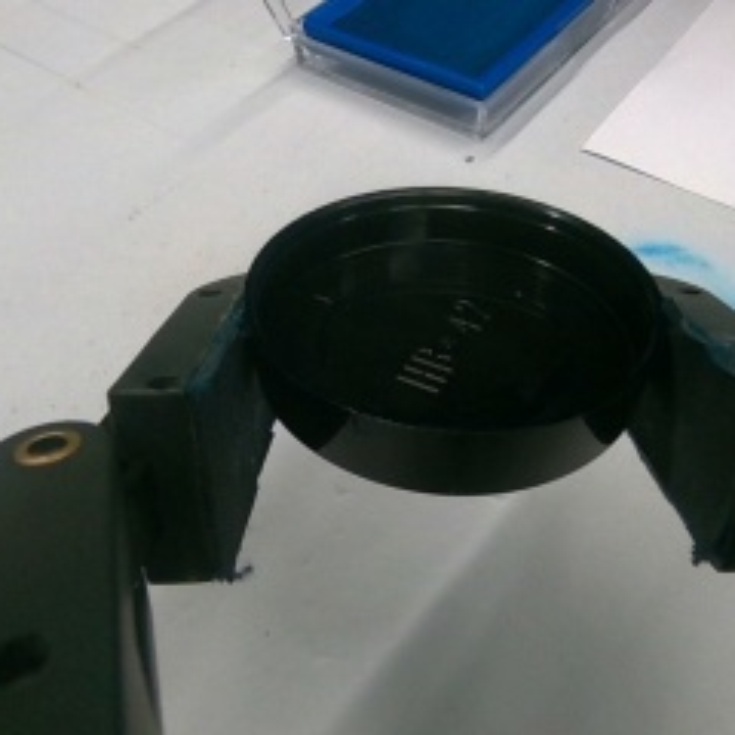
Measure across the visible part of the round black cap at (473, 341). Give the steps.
Physical span ≈ 5.3 cm
Endpoints: (249, 341), (656, 341)
Span in pixels = 656 - 249 = 407 px
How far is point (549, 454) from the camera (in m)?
0.078
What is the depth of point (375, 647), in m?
0.136
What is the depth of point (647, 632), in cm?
13.3
